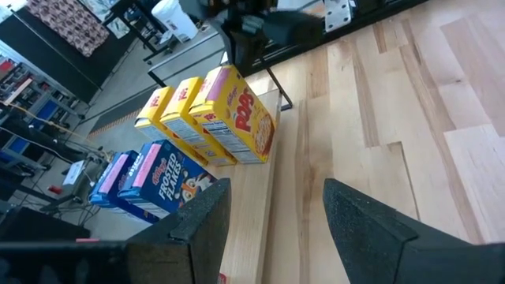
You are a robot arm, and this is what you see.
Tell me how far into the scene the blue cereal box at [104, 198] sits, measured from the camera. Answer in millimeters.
about 296 mm

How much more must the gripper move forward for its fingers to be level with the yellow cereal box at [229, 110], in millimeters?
about 204 mm

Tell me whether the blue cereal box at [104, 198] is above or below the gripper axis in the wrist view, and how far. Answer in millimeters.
down by 105 mm

